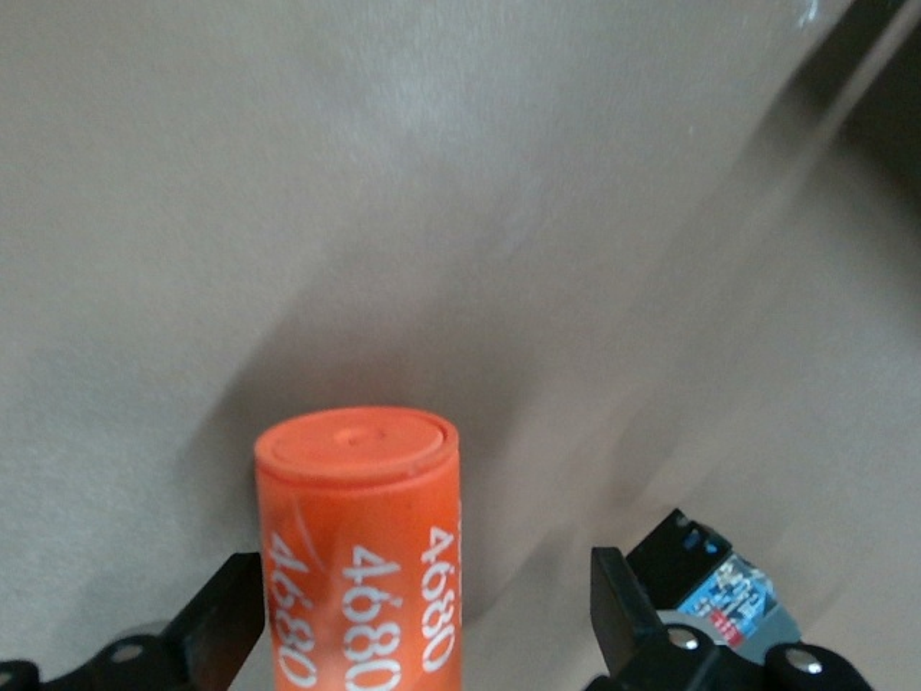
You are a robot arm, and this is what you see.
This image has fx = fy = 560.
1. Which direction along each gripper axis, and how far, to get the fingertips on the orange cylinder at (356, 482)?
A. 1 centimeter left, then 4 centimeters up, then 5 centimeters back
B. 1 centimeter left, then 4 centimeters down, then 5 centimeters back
A
